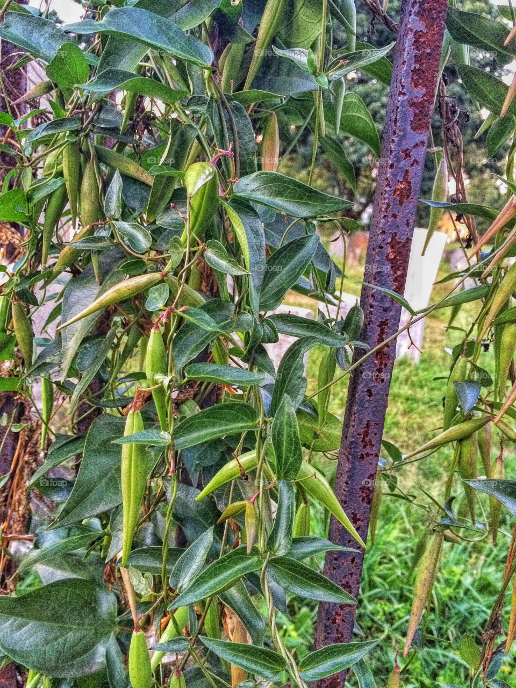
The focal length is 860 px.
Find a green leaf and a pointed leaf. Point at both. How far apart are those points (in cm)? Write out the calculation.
Green leaf: pixel (149, 33), depth ≈ 32.9 cm
Pointed leaf: pixel (248, 657), depth ≈ 33.1 cm
Gap in the image plane ≈ 24.4 cm
Depth gap = 33.1 - 32.9 = 0.2 cm
Distance = sqrt(gap in the image plane^2 + depth gap^2) = sqrt(24.4^2 + 0.2^2) = 24.4 cm
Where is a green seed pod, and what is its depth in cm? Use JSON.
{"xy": [132, 481], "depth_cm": 33.8}
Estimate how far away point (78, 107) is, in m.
0.418
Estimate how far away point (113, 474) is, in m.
0.397
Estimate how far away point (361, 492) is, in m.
0.427
